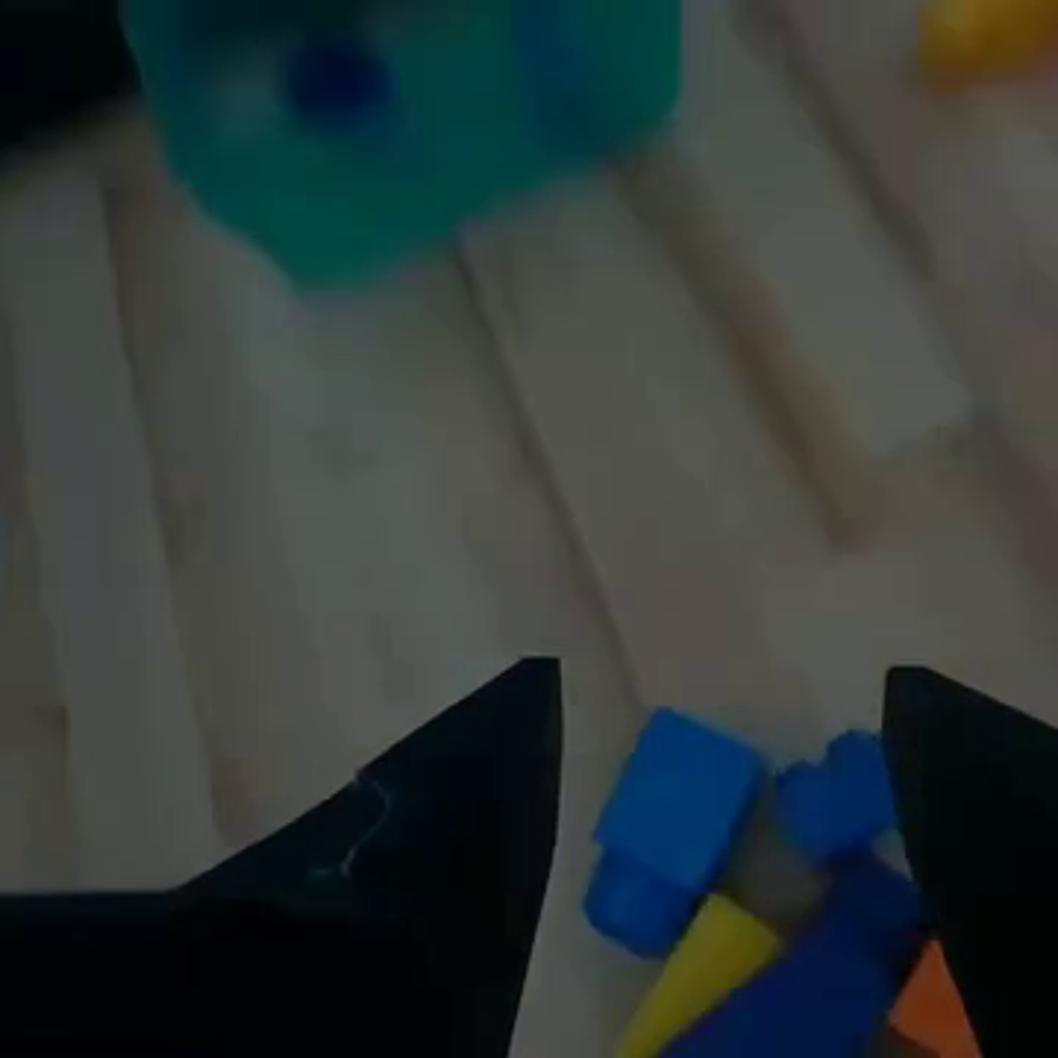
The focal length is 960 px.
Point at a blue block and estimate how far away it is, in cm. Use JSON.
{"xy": [833, 792], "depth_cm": 23.4}
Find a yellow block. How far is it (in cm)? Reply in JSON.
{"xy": [730, 944], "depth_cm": 23.9}
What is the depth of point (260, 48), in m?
0.38
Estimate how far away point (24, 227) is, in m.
0.41
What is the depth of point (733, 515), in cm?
29.9
